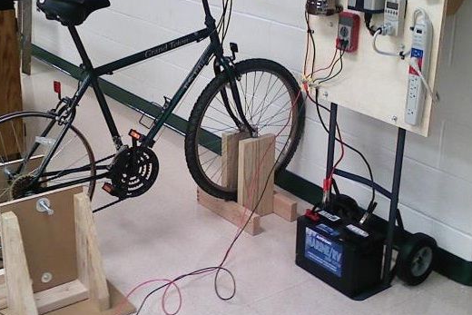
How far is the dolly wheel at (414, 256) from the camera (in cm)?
257.6
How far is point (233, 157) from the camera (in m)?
3.174
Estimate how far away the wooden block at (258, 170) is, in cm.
310.5
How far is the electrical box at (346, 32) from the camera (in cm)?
241.4
